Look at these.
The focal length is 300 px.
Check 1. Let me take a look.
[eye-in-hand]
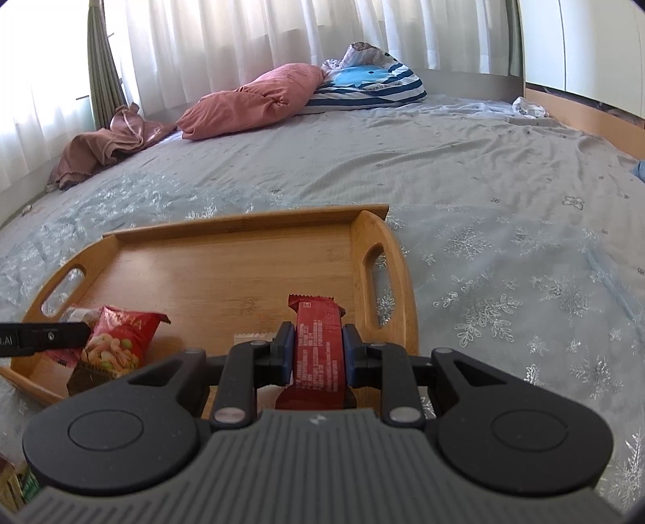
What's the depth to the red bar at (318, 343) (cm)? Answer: 12.3
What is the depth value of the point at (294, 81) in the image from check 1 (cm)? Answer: 97.3
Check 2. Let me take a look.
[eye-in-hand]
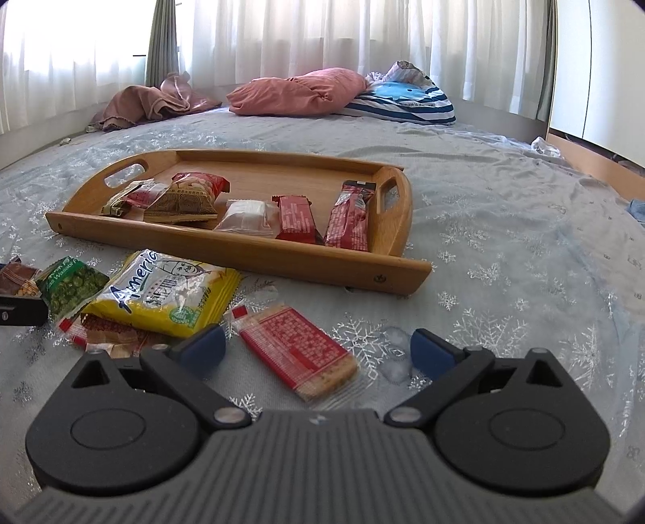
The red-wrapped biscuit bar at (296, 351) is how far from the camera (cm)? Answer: 14.2
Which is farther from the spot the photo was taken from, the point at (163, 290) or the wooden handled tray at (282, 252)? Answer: wooden handled tray at (282, 252)
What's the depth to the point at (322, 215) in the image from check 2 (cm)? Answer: 28.1
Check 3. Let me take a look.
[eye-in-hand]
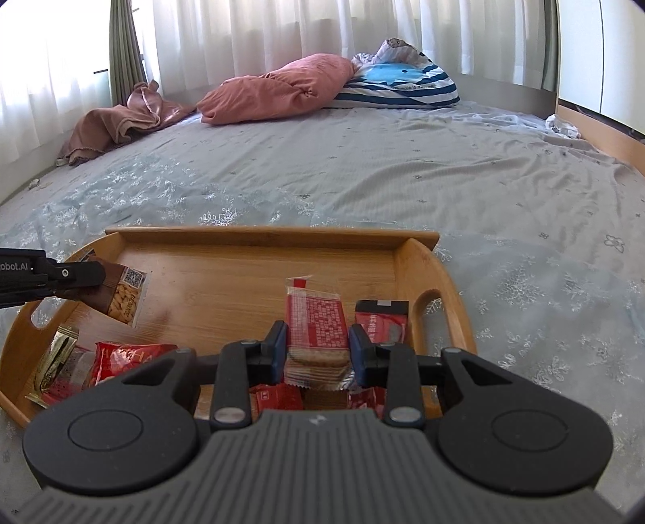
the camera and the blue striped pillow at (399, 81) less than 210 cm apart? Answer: Yes
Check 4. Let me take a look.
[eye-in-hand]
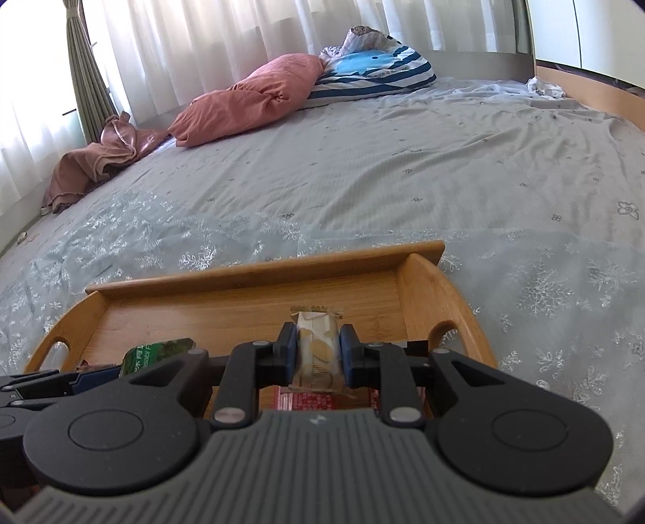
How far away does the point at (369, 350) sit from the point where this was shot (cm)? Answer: 9.7
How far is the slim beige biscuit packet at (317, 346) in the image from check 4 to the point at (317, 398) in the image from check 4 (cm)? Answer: 3.2
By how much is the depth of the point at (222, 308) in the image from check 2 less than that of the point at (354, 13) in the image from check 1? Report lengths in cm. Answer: 96.5
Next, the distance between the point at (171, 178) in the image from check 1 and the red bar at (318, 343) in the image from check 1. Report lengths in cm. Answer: 62.4
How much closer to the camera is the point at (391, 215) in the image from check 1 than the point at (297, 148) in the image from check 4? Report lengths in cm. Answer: 24.9
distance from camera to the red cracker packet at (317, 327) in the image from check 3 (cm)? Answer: 13.6
